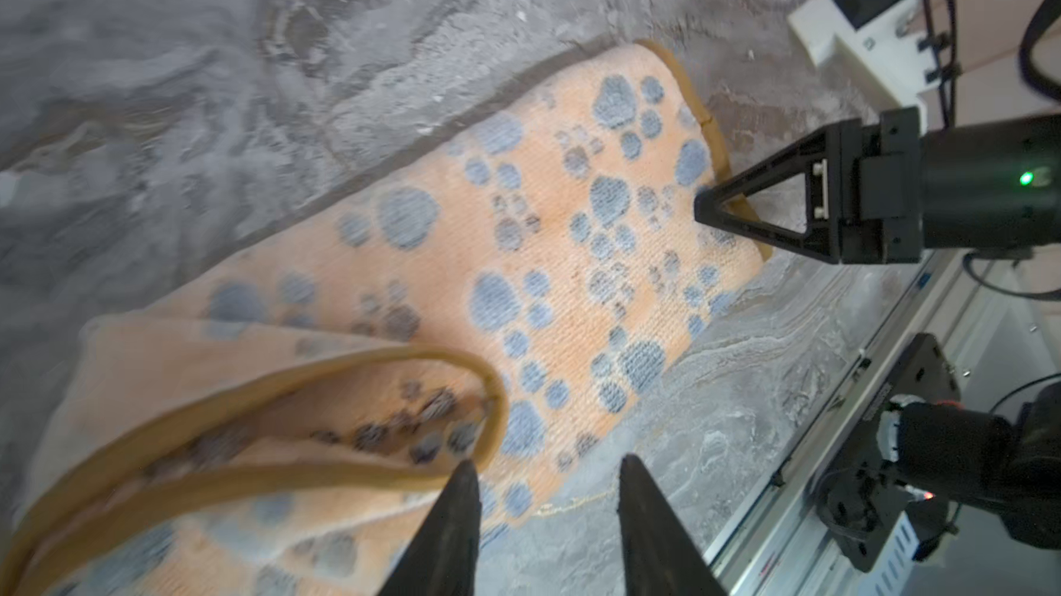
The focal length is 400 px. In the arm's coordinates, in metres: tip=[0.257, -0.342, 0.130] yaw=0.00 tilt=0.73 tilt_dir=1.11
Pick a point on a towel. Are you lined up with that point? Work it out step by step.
Towel: at (466, 317)
Going straight down, the gripper lands at: (473, 416)
Offset right in the picture ≈ -0.001 m
Offset up in the picture ≈ 0.038 m
Picture right, in the arm's axes = (cos(yaw), sin(yaw)) = (cos(0.00), sin(0.00)) = (1.000, 0.000)
Picture up, in the arm's axes = (-sin(yaw), cos(yaw)) = (0.000, 1.000)
Move = offset right · picture right + offset up · picture up = -0.001 · (1.000, 0.000) + 0.038 · (0.000, 1.000) = (-0.001, 0.038) m
Target = tip + move = (0.257, -0.342) + (-0.001, 0.038) = (0.256, -0.304) m
Length of the move = √((-0.001)² + 0.038²) = 0.038 m
Lined up (within 0.02 m)? 0.038 ≥ 0.02, so no
